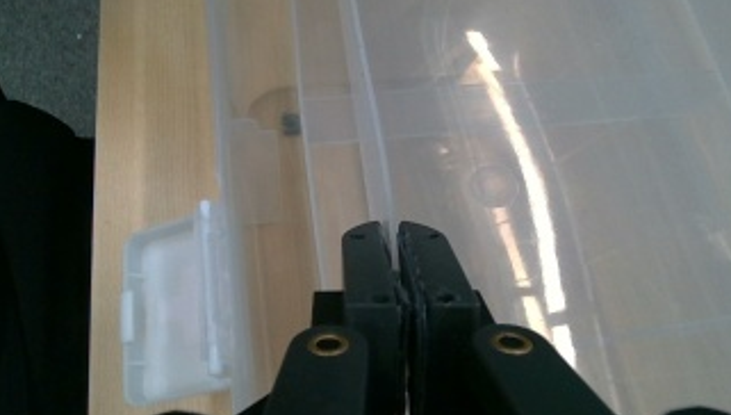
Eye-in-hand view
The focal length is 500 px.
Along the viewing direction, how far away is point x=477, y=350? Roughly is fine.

7 centimeters

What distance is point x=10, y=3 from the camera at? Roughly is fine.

110 centimeters

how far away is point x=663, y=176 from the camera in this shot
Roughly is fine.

25 centimeters

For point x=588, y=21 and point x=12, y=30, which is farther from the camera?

Point x=12, y=30

